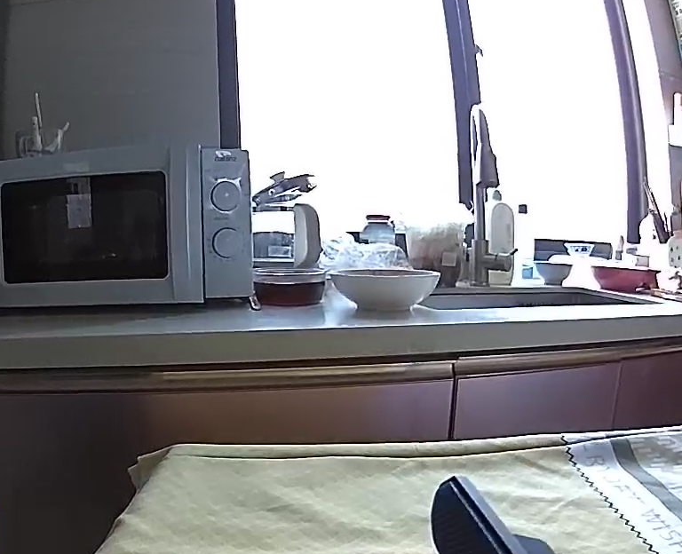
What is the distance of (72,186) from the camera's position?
30.14 inches

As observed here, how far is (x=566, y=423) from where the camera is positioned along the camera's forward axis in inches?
31.96

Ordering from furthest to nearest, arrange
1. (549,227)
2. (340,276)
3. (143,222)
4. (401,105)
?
(549,227) → (401,105) → (340,276) → (143,222)

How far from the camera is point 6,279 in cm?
74.9

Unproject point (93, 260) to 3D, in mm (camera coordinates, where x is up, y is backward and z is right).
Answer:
(30, -782, -378)

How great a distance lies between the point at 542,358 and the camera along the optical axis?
0.793 meters

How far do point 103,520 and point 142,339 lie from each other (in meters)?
0.259

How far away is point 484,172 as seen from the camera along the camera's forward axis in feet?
3.539

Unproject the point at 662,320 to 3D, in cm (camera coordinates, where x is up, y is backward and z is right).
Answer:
(-6.1, -87.3, 59.7)

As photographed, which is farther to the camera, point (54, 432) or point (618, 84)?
point (618, 84)

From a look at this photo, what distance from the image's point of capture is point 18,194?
0.748 meters

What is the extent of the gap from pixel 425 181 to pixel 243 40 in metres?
0.603

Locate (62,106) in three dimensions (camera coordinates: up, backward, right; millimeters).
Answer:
(400, -1074, -602)

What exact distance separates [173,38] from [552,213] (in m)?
1.184

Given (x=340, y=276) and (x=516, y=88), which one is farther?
(x=516, y=88)

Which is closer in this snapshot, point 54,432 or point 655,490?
point 655,490

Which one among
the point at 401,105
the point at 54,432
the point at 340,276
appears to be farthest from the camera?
the point at 401,105

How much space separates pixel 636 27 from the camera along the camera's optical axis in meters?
1.655

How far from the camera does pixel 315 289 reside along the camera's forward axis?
93.2cm

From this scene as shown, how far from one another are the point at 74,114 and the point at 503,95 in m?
1.195

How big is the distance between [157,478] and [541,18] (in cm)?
176.8

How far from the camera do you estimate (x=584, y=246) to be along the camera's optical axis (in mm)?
1535

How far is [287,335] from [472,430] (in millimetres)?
312
